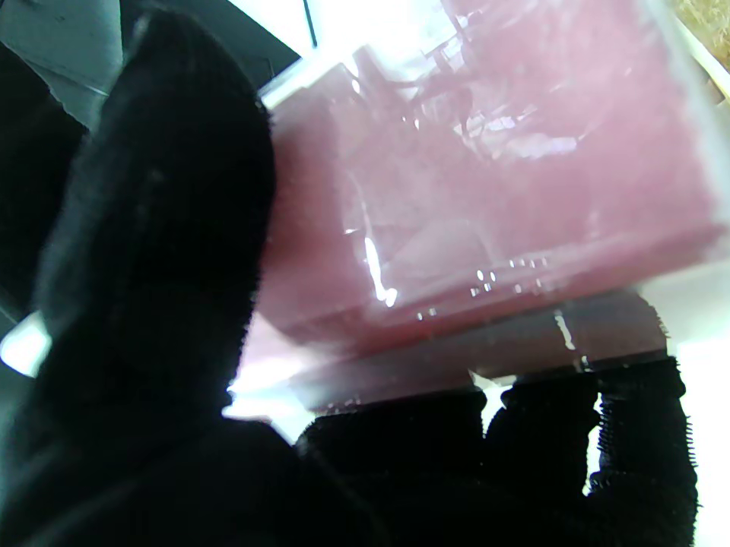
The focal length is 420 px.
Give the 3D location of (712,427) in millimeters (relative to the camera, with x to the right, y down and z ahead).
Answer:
(383, 170, 420)

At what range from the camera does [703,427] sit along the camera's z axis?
16.78 inches

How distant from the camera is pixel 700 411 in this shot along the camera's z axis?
1.417 ft

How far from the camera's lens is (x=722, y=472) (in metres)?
0.405

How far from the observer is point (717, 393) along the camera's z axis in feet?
1.396

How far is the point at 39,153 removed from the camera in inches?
7.00

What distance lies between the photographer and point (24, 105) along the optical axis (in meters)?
0.176

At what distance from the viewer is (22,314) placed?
0.171 m

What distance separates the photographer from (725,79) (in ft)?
1.415

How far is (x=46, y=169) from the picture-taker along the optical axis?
17.9 centimetres
